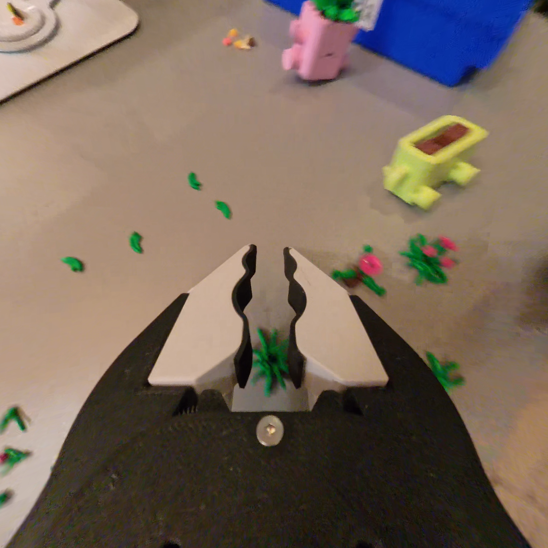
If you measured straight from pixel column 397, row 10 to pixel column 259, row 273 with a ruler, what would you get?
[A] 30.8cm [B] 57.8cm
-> [A]
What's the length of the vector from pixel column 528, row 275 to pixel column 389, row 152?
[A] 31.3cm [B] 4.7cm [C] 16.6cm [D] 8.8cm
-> [C]
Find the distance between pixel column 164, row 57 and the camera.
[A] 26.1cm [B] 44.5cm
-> [A]
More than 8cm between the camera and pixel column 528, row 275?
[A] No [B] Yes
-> [B]
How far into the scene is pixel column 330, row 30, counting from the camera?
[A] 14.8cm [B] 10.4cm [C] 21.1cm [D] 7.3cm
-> [C]
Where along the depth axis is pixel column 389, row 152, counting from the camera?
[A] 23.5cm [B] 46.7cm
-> [A]
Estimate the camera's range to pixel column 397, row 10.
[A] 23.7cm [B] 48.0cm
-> [A]
